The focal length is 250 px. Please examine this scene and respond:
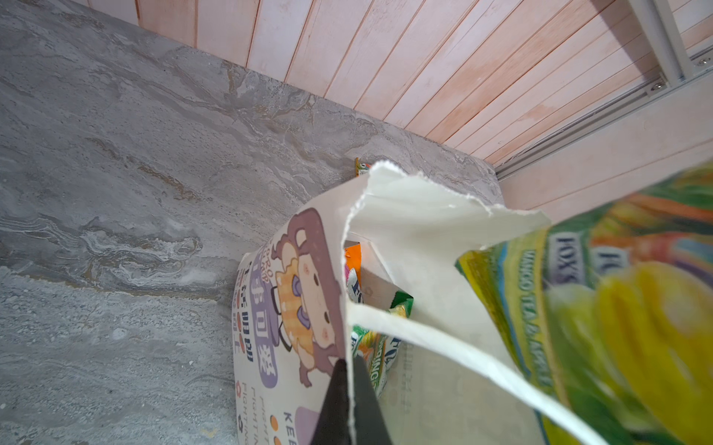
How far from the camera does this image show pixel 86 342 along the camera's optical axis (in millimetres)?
227

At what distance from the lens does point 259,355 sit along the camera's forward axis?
15.3 cm

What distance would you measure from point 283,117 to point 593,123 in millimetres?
724

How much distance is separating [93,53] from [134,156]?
13.6 centimetres

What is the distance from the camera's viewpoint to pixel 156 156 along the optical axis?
30.2 centimetres

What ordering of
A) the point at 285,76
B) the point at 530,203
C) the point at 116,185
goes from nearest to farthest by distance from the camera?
the point at 116,185 < the point at 285,76 < the point at 530,203

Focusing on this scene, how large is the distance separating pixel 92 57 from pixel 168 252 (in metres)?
0.25

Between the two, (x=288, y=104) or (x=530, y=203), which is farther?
(x=530, y=203)

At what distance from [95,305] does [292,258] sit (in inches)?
10.03

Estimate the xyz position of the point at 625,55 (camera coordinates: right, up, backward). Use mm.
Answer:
(524, 309, -476)

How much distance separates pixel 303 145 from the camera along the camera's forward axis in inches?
16.52

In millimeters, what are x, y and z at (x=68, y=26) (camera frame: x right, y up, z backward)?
(-337, 227, -298)

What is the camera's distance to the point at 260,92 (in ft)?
1.34

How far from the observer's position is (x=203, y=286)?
286 mm

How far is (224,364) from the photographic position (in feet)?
0.90

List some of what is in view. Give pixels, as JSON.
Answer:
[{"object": "paper bag", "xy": [293, 293]}]

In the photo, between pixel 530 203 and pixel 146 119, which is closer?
pixel 146 119

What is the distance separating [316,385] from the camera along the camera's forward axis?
0.10 metres
